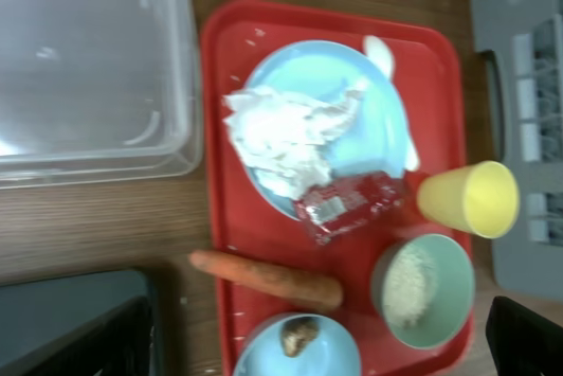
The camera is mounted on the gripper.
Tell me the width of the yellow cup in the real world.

Approx. 64 millimetres

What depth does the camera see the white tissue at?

Approx. 302 millimetres

